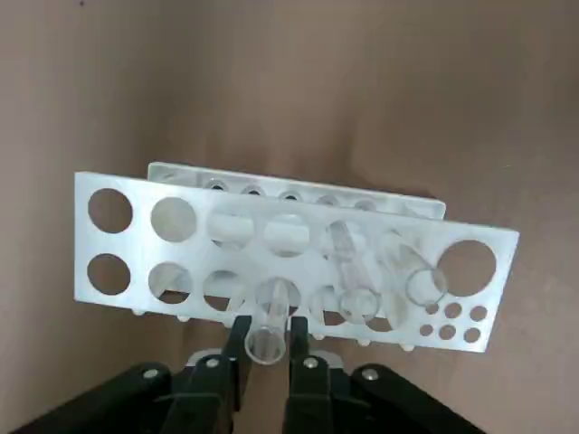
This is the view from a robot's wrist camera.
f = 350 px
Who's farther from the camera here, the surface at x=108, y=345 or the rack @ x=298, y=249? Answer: surface at x=108, y=345
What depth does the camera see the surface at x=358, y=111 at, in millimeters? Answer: 250
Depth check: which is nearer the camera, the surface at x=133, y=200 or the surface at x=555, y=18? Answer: surface at x=133, y=200
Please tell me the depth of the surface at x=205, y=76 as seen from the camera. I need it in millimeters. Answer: 247
